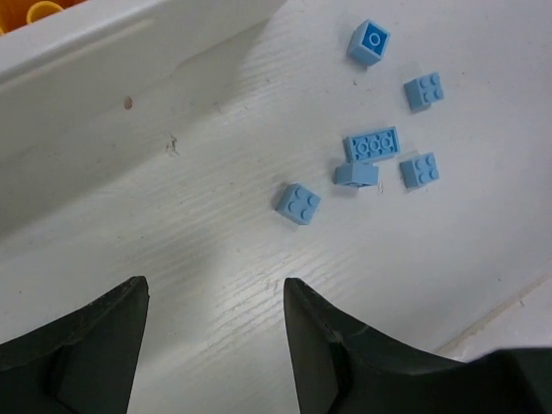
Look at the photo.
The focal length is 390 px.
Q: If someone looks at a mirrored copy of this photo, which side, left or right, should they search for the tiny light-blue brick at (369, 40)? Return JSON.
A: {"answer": "left"}
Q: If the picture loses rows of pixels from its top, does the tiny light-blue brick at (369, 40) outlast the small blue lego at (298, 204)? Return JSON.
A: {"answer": "no"}
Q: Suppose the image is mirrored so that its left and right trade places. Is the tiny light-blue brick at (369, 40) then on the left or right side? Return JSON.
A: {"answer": "left"}
